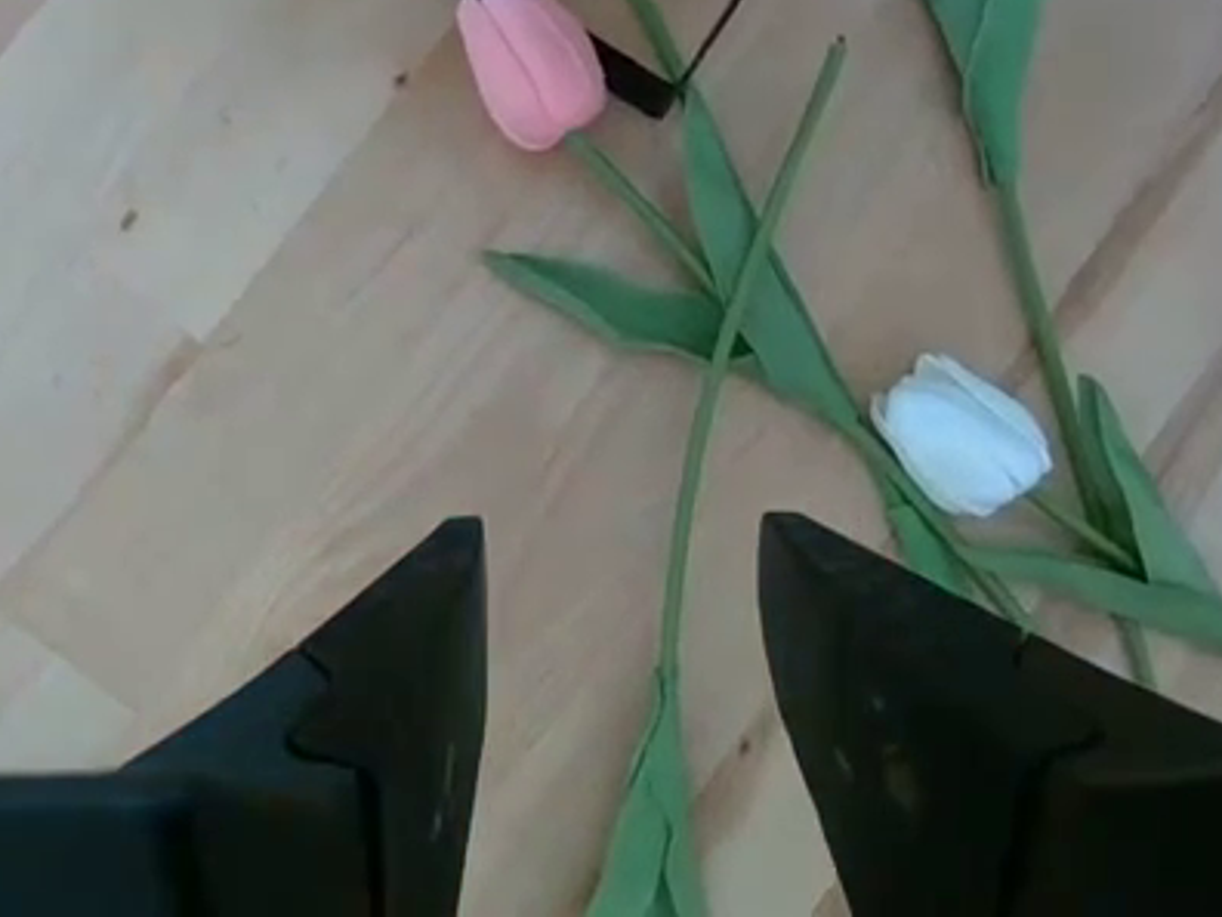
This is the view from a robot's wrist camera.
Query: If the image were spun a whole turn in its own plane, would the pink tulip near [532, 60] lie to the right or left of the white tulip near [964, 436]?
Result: Left.
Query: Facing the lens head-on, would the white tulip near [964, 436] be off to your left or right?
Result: Left.
